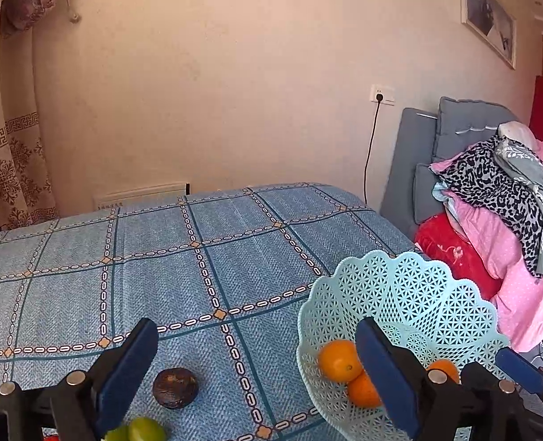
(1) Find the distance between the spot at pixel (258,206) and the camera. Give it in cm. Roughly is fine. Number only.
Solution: 46
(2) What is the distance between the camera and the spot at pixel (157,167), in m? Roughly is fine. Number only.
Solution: 1.03
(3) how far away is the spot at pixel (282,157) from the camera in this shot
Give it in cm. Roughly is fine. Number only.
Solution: 122
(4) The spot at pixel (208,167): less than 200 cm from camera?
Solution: yes
